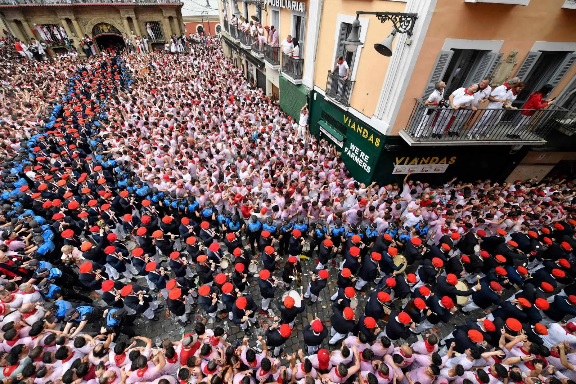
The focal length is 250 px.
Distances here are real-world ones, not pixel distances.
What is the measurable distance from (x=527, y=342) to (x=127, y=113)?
1761cm

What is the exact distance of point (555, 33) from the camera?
7211 millimetres

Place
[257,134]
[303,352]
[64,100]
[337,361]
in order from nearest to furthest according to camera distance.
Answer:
[337,361] → [303,352] → [257,134] → [64,100]

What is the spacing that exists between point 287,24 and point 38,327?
48.3 ft

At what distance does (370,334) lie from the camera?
506 cm

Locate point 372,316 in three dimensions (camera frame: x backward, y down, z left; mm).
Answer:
(-5371, 2716, -1857)

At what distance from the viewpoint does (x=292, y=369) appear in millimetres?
4543

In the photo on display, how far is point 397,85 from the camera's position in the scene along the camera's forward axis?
24.6ft

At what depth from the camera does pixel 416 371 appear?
4.56m

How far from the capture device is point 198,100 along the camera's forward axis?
566 inches

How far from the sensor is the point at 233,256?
25.3 ft

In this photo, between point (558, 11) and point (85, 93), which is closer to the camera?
point (558, 11)

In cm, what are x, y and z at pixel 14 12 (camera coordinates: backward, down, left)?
(-2464, -1799, 2743)

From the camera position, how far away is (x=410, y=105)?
25.5ft

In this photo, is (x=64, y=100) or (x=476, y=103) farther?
(x=64, y=100)

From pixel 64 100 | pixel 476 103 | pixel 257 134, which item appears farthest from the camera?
pixel 64 100

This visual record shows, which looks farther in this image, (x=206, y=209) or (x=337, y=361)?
(x=206, y=209)

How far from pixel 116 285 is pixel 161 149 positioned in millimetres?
6356

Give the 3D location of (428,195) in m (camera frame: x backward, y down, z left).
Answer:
(-8.64, 0.13, -4.95)

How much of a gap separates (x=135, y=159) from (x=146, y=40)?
29618 millimetres

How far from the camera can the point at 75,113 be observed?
13.8m

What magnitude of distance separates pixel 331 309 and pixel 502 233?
17.9 feet

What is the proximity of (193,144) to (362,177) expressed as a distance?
24.7ft
